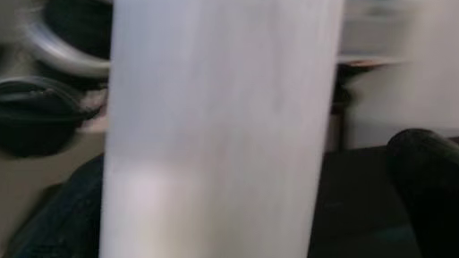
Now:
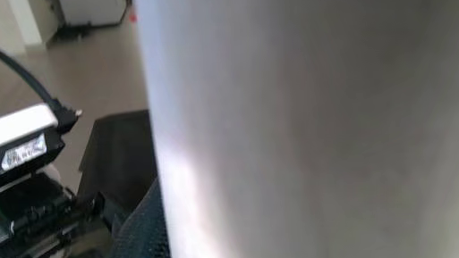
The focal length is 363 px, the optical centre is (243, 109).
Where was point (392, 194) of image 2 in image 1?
out of view
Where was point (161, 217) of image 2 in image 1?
on the gripper
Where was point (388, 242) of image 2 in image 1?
out of view
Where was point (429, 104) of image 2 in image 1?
out of view
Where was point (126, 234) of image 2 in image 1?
on the gripper
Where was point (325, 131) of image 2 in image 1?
out of view
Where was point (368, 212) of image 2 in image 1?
out of view
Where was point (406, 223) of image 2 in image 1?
out of view
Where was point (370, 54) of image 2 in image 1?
out of view
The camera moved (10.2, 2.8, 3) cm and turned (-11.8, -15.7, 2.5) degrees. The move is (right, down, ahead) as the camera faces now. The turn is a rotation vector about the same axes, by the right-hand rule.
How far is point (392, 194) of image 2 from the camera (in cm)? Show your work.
In image 1: out of view, so can't triangulate
Depth by eye ≈ 5.1 cm
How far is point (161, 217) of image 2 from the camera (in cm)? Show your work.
In image 1: it moves with the camera, so can't triangulate
Depth by eye ≈ 7.0 cm
